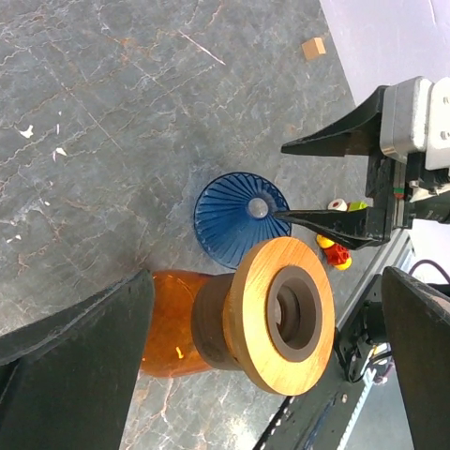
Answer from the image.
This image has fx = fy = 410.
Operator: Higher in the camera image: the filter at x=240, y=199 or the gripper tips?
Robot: the filter at x=240, y=199
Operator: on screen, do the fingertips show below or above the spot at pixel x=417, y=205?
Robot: below
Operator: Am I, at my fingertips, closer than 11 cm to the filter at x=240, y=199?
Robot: no
